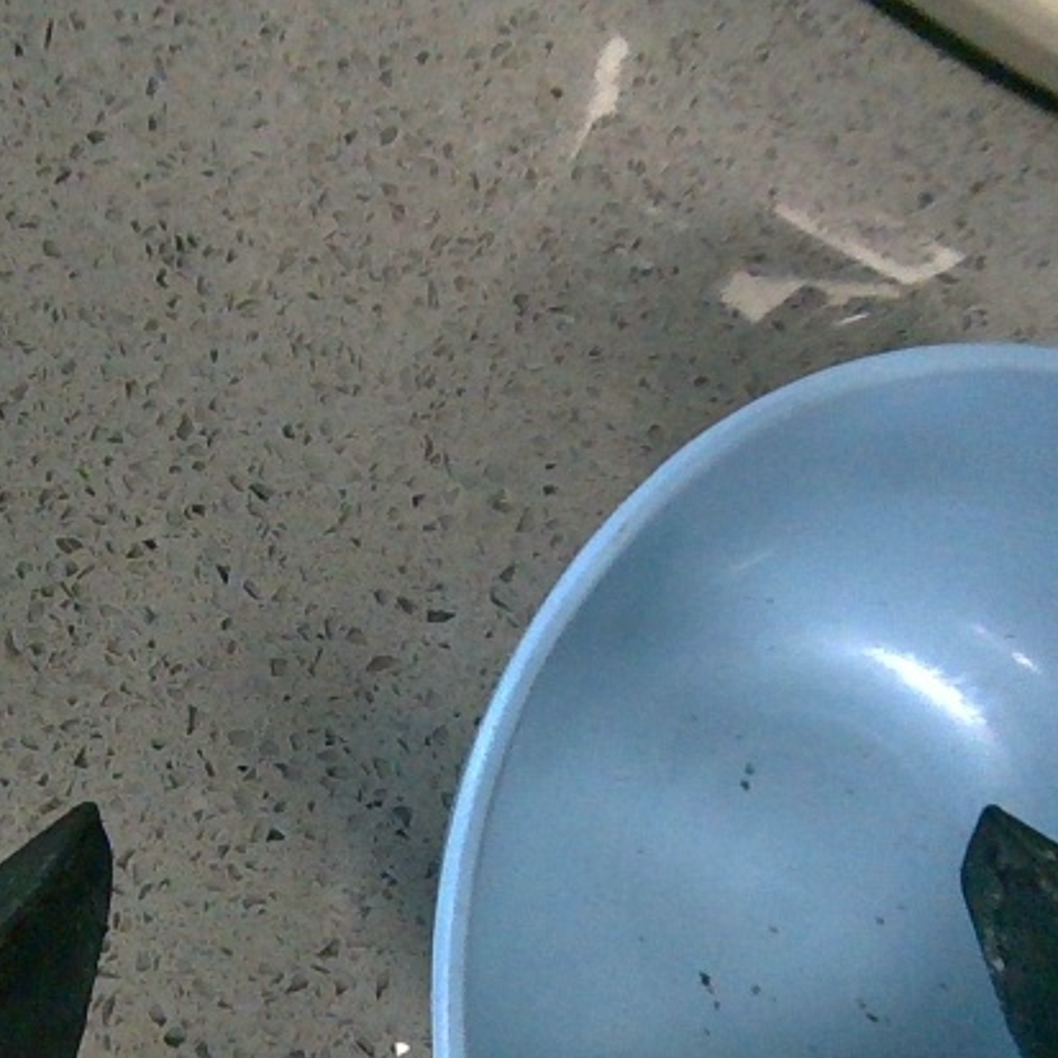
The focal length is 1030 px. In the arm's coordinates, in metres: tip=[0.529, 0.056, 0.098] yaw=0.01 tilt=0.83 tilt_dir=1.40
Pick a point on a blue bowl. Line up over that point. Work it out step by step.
Blue bowl: at (941, 585)
Going straight down, the gripper lands at: (414, 870)
Offset right in the picture ≈ 0.075 m
Offset up in the picture ≈ 0.043 m
Picture right, in the arm's axes = (cos(yaw), sin(yaw)) = (cos(0.01), sin(0.01)) = (1.000, 0.010)
Picture up, in the arm's axes = (-sin(yaw), cos(yaw)) = (-0.010, 1.000)
Move = offset right × picture right + offset up × picture up = 0.075 × (1.000, 0.010) + 0.043 × (-0.010, 1.000) = (0.075, 0.044) m
Target = tip + move = (0.529, 0.056) + (0.075, 0.044) = (0.604, 0.100) m
Length of the move = √(0.075² + 0.044²) = 0.087 m
Already lined up (within 0.02 m)? 0.087 ≥ 0.02, so no
